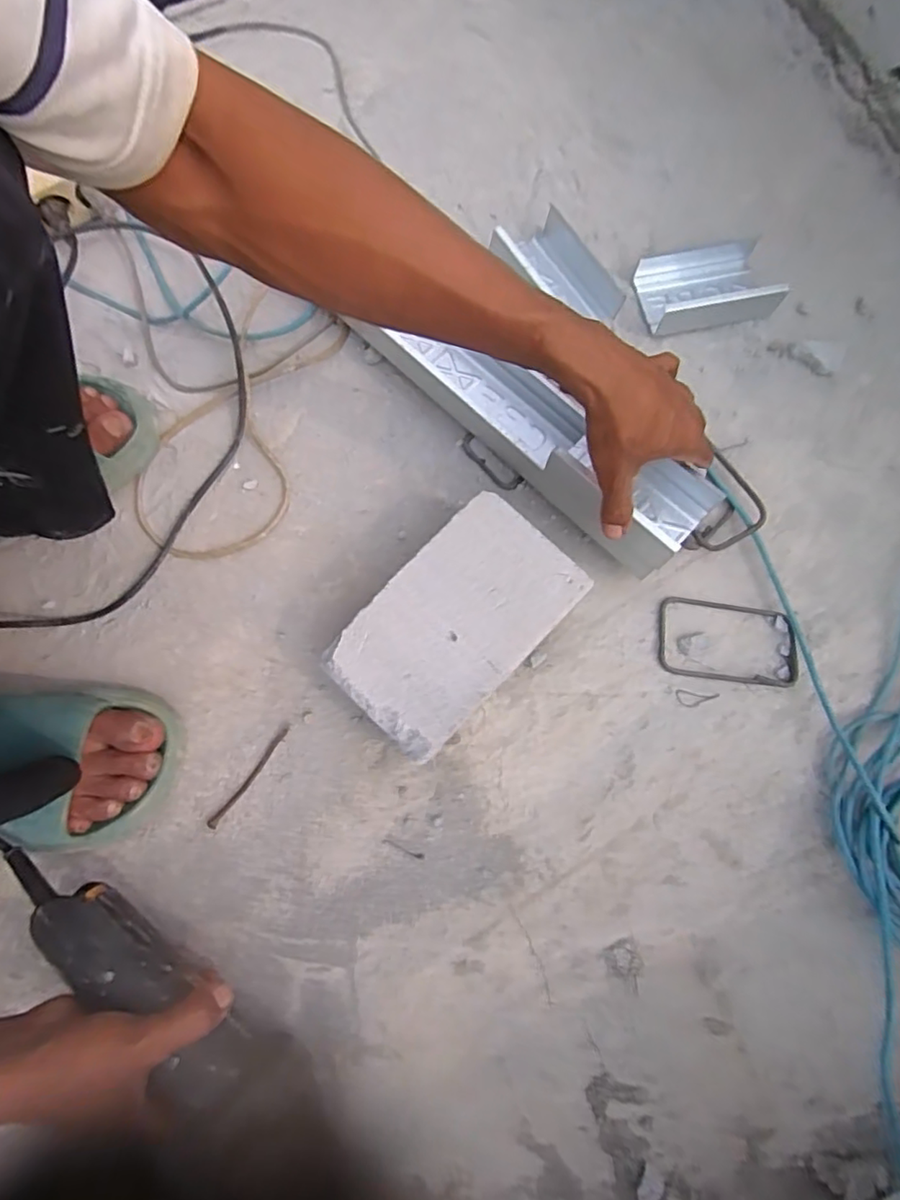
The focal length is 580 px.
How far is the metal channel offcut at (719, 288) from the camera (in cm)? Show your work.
Edges: (640, 314), (787, 286)
Real span: about 15.4 cm
Apparent span = sqrt((787 - 640)^2 + (314 - 286)^2) = 150 px
Depth = focal length * real span / apparent span = 580 * 15.4 / 150 = 59.5 cm
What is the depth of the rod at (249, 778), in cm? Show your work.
Edges: (290, 725), (208, 828)
Real span: about 11.0 cm
Apparent span = sqrt((290 - 208)^2 + (828 - 725)^2) = 132 px
Depth = focal length * real span / apparent span = 580 * 11.0 / 132 = 48.3 cm
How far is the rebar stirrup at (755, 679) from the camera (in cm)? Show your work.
Edges: (656, 633), (797, 651)
Real span: about 12.7 cm
Apparent span = sqrt((797 - 656)^2 + (651 - 633)^2) = 142 px
Depth = focal length * real span / apparent span = 580 * 12.7 / 142 = 51.9 cm
